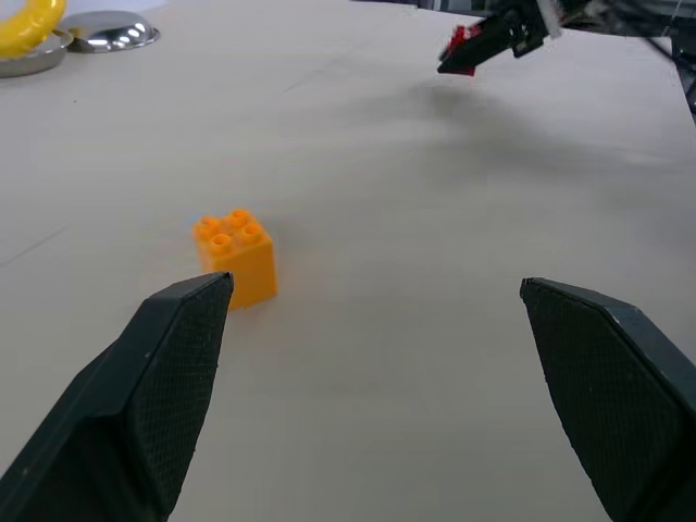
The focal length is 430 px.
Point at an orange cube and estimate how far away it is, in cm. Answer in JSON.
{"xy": [233, 244], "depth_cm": 21.2}
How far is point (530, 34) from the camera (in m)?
0.374
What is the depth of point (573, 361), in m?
0.079
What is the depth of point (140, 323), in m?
0.068
